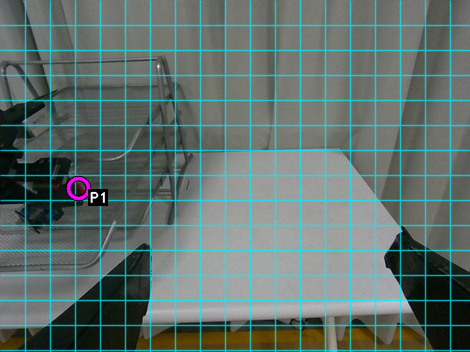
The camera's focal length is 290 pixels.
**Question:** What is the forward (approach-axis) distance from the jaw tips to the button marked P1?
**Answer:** 225 mm

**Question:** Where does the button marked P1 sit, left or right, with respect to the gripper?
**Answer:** left

